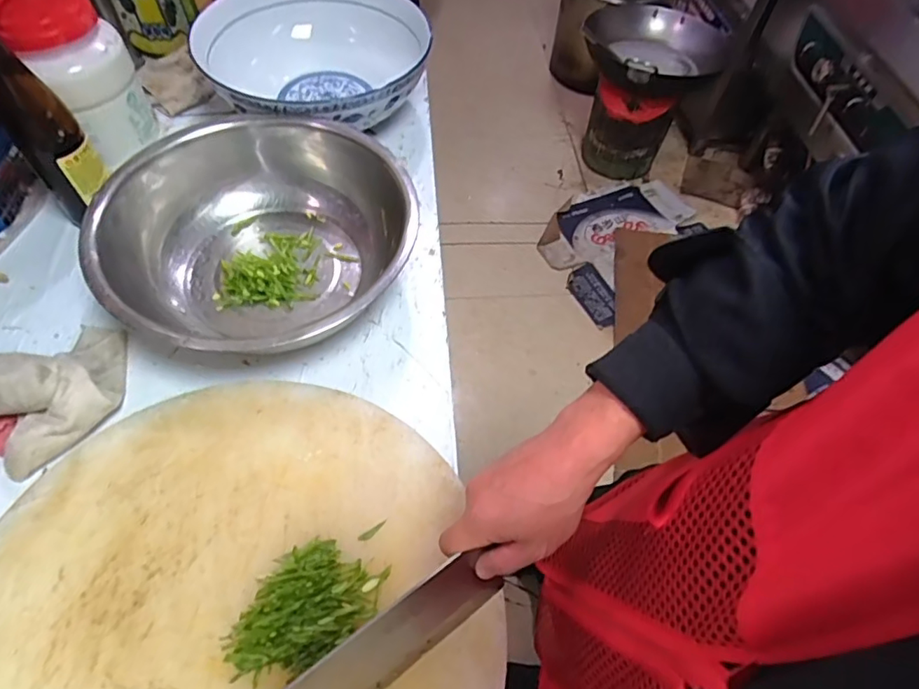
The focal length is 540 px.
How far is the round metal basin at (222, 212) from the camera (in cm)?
66.5
